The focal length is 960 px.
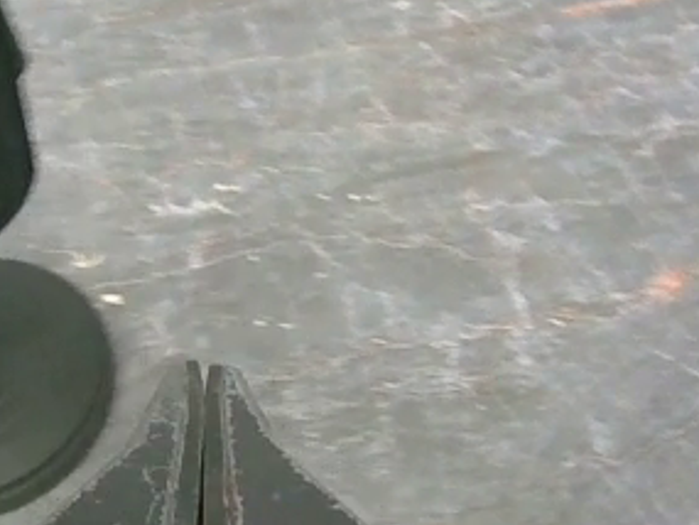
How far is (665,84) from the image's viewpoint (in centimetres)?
48.2

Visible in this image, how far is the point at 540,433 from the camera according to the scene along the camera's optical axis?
374mm

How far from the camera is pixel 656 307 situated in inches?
16.09

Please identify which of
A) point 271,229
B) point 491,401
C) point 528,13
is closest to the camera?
point 491,401

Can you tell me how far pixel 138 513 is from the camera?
3.46 inches

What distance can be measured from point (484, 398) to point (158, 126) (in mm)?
202

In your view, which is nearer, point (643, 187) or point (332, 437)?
point (332, 437)

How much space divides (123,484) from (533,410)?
301mm

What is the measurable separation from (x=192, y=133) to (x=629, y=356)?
21.8 centimetres

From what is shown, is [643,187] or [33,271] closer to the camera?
[33,271]

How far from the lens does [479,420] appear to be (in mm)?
376

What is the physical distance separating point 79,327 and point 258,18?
207 millimetres

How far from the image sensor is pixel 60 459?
0.350 meters

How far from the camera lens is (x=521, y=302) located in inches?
16.05

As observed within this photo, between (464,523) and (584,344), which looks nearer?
(464,523)

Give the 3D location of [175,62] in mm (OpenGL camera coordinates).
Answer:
(-89, 102, -483)

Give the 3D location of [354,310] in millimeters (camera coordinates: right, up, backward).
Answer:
(1, -20, -402)

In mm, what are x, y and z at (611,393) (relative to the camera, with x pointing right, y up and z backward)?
(99, -50, -385)

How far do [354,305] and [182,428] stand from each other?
0.291 metres

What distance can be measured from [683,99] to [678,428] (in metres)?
0.174

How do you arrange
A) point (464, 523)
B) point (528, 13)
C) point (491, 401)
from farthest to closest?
point (528, 13)
point (491, 401)
point (464, 523)

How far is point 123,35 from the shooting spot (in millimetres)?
493

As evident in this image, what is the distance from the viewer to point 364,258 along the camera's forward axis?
0.417m
